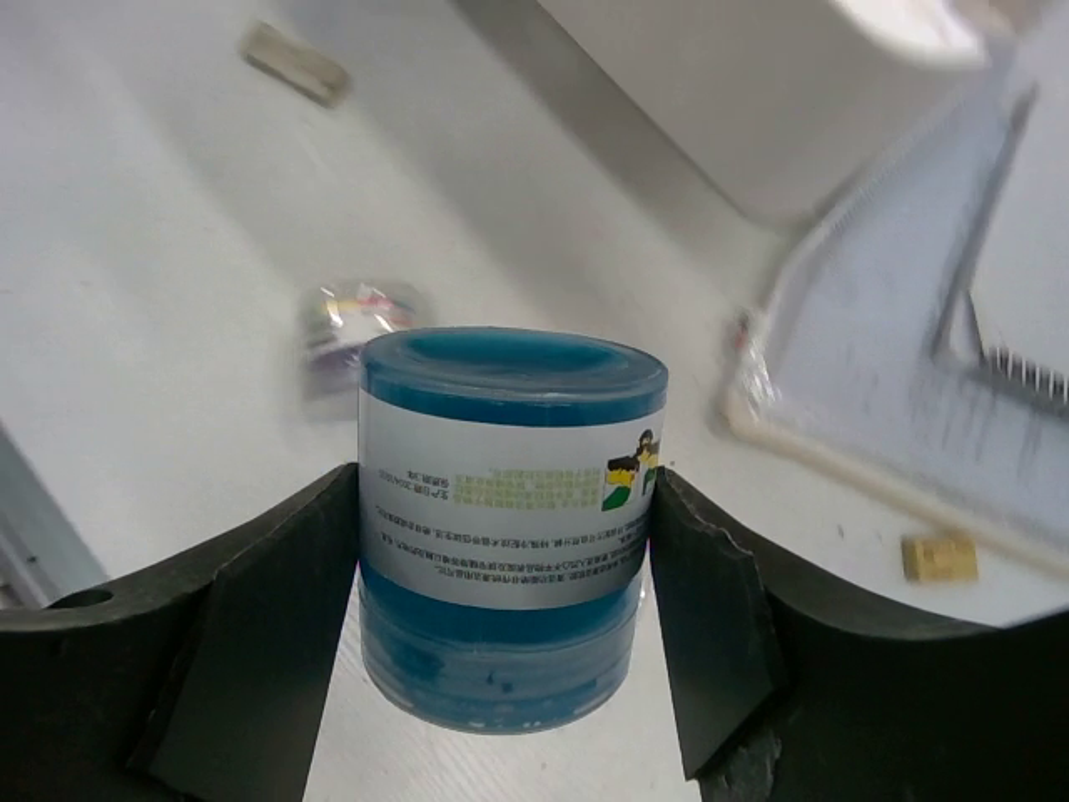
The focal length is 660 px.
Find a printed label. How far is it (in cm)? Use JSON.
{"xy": [480, 513], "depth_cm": 11.4}
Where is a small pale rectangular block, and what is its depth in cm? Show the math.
Position in the image: (321, 79)
Opposite edges: (247, 37), (343, 91)
Apparent size = √((343 - 247)² + (91 - 37)²) = 110 px
Physical size ≈ 5.9 cm
Depth = focal length × physical size / apparent size = 660 × 5.9 / 110 = 35.4 cm
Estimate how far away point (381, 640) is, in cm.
13.0
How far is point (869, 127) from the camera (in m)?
0.27
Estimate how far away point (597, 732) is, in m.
0.31
